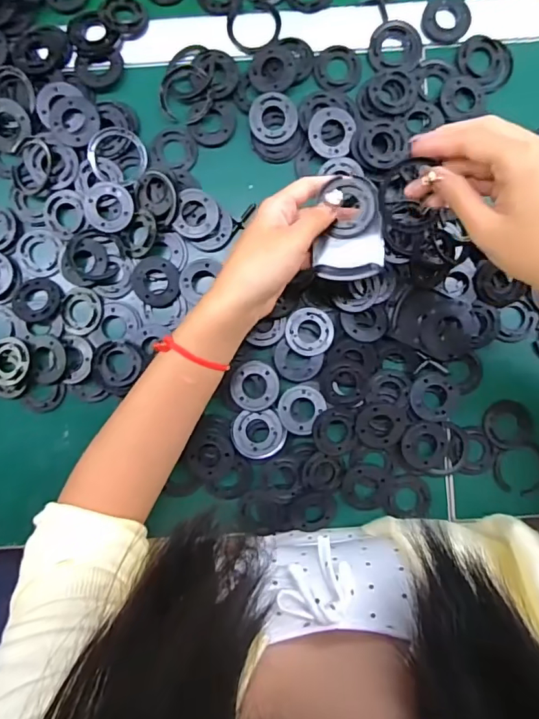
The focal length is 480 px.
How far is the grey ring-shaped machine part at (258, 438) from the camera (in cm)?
43.9
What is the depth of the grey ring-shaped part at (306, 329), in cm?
44.4
